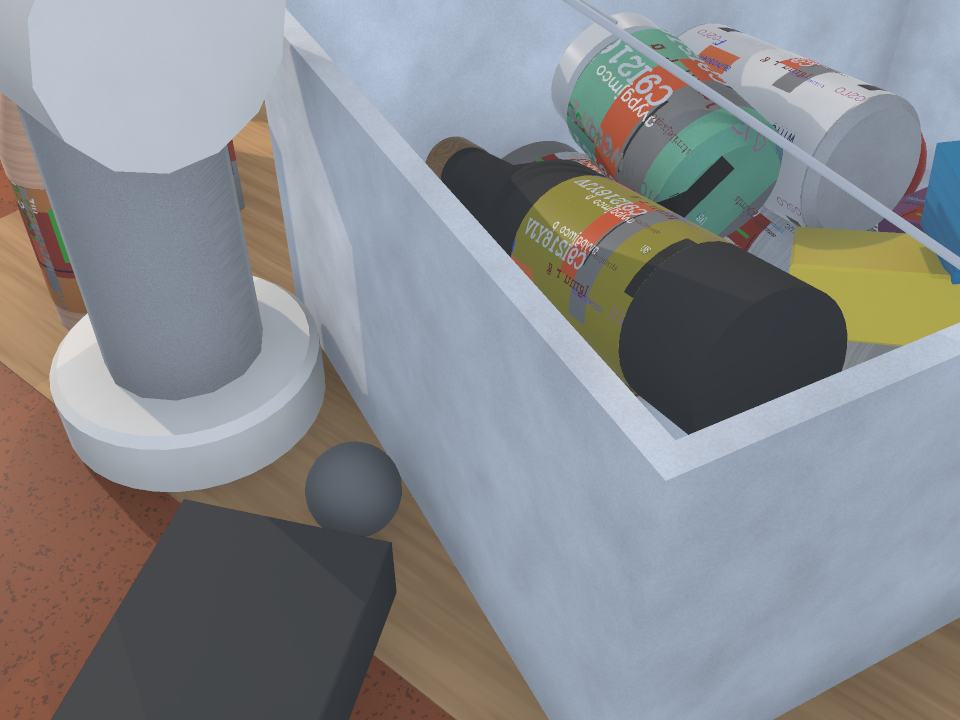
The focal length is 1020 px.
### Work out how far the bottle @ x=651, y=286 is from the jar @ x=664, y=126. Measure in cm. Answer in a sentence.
The 3D distance between the bottle @ x=651, y=286 and the jar @ x=664, y=126 comes to 9.7 cm.

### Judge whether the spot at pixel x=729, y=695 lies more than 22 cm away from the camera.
Yep.

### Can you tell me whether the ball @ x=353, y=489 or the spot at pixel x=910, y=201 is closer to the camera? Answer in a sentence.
Between the ball @ x=353, y=489 and the spot at pixel x=910, y=201, the one that comes first in depth is the ball @ x=353, y=489.

